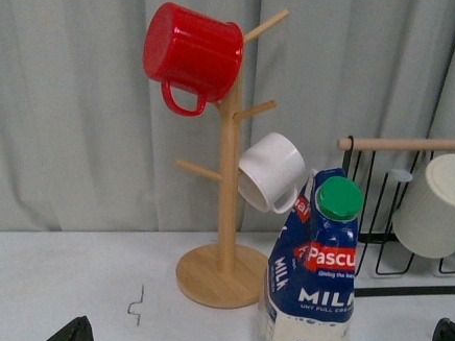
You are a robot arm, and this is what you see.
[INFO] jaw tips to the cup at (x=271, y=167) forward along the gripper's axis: 36.1 cm
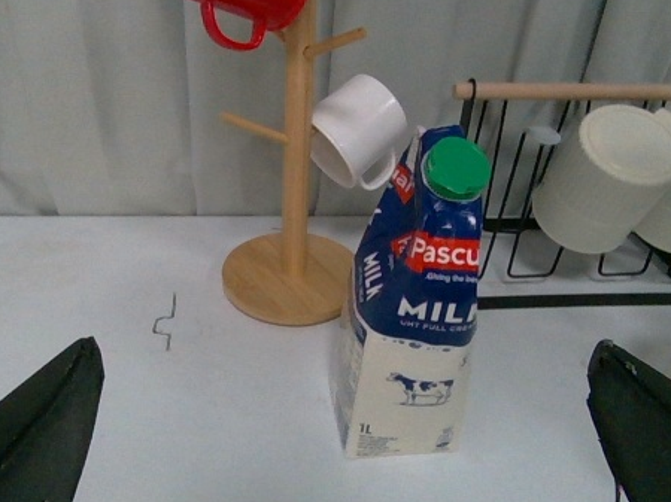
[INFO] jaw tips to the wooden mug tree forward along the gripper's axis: 34.7 cm
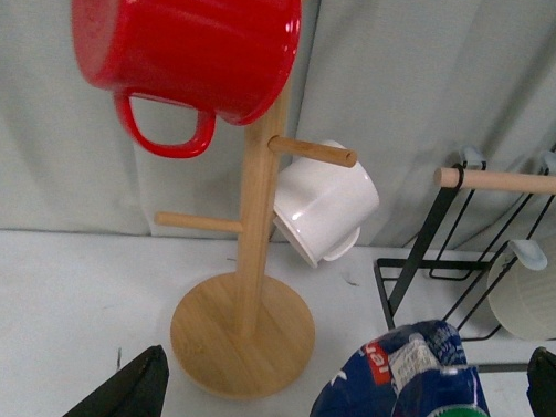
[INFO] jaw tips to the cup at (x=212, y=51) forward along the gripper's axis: 10.2 cm
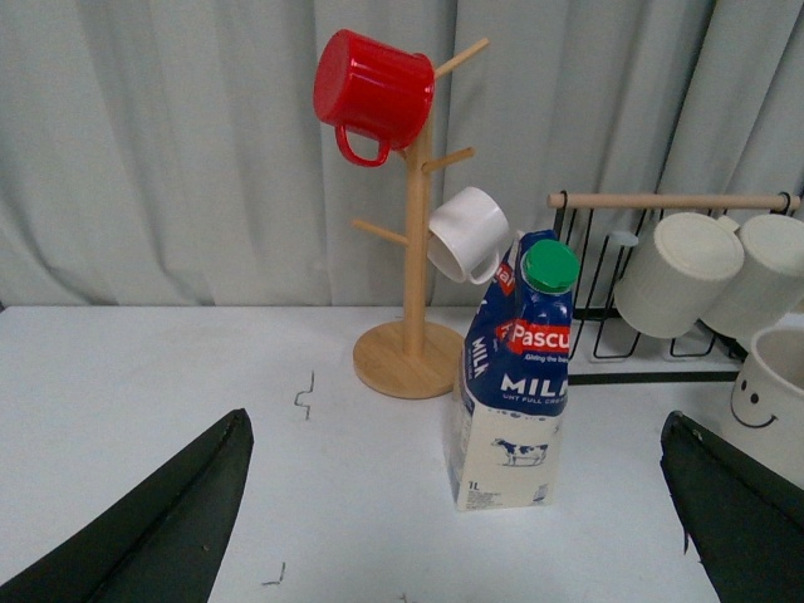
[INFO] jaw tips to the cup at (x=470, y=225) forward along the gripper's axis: 36.2 cm
